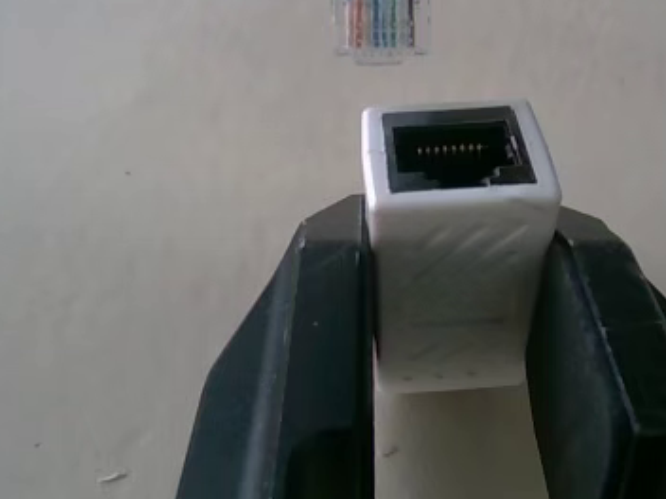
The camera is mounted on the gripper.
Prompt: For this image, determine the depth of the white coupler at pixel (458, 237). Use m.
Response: 0.08 m from the camera.

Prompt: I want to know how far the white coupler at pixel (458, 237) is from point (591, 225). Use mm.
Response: Best guess: 16 mm.

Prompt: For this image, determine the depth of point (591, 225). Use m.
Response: Looks like 0.08 m.

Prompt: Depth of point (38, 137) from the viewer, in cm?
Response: It's about 13 cm away.

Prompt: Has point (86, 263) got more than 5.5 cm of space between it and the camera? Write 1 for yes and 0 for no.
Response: 1

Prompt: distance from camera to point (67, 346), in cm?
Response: 11 cm.

